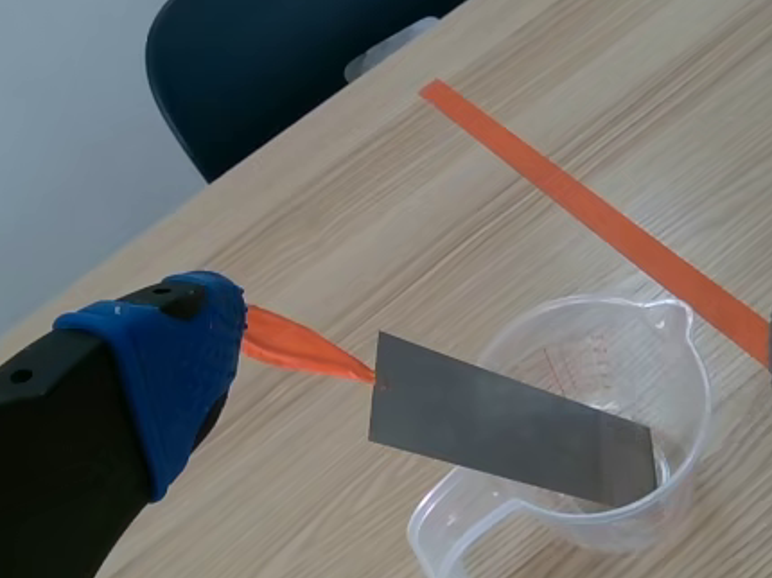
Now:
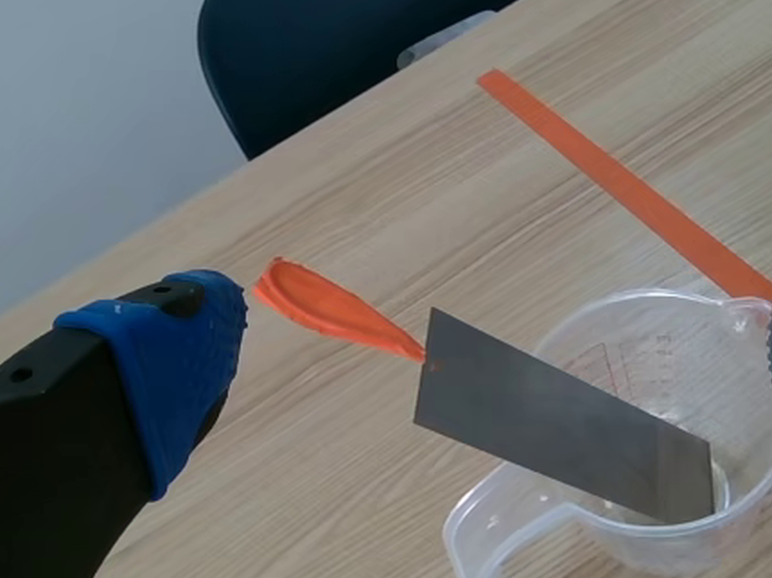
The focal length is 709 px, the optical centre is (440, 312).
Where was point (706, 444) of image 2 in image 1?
[647, 430]
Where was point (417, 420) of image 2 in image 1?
[372, 438]
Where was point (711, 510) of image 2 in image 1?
[652, 490]
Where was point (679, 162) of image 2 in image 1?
[614, 161]
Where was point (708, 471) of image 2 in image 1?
[650, 455]
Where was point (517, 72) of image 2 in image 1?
[458, 81]
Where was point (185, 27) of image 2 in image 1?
[135, 46]
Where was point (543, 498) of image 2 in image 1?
[495, 494]
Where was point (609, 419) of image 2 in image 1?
[553, 416]
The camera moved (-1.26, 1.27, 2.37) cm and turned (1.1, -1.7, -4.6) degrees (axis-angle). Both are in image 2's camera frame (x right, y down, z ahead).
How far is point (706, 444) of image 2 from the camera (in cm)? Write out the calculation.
In image 1: (647, 430)
Lens distortion: small
Without the rotation = (647, 430) rotated by (-1.1, 1.7, 4.6) degrees = (660, 462)
Disparity in x = 660 − 706 = -46 px
Pixels from centre = 660 − 440 = 220 px
Depth = (focal length × move right − pixels from centre × move ahead) / disparity = (709 × (-1.26) − 220 × 2.37) / (-46) = (-893.34 − 521.4) / (-46) = -1414.74 / (-46) = 30.8 cm
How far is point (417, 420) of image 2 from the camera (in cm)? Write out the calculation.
In image 1: (372, 438)
Lens distortion: small
Without the rotation = (372, 438) rotated by (-1.1, 1.7, 4.6) degrees = (383, 447)
Disparity in x = 383 − 417 = -34 px
Pixels from centre = 383 − 440 = -57 px
Depth = (focal length × move right − pixels from centre × move ahead) / disparity = (709 × (-1.26) − (-57) × 2.37) / (-34) = (-893.34 − (-135.09)) / (-34) = -758.25 / (-34) = 22.3 cm
